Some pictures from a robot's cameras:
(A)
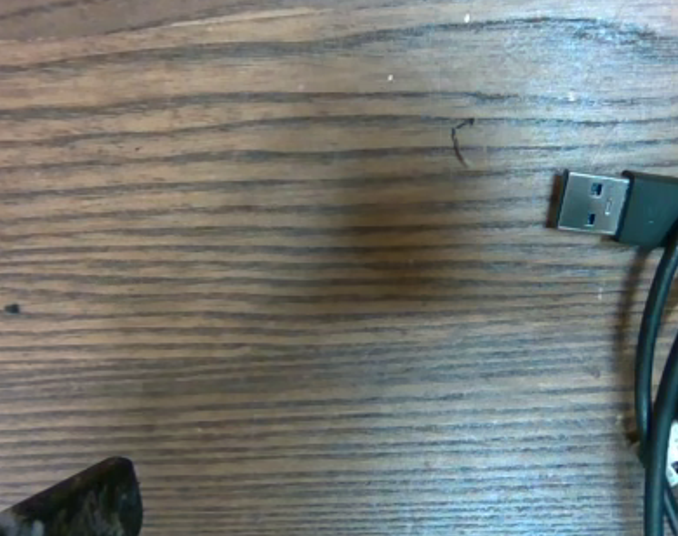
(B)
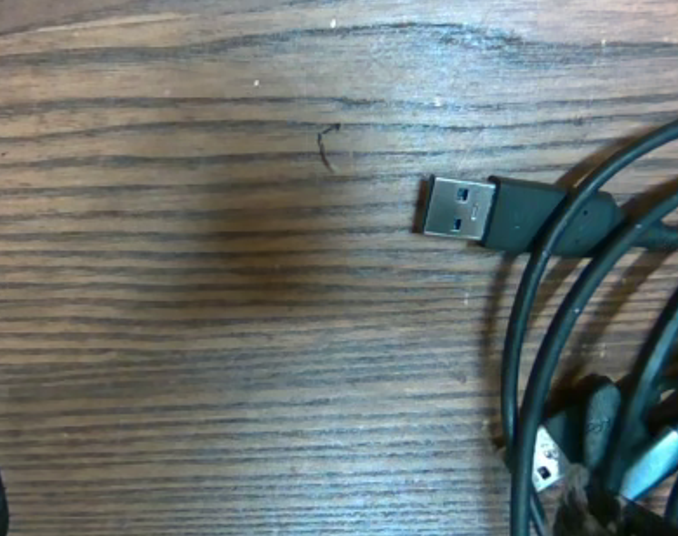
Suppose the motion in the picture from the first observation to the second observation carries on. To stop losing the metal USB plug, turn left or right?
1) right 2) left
2
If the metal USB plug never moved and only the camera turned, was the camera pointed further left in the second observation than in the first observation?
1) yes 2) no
2
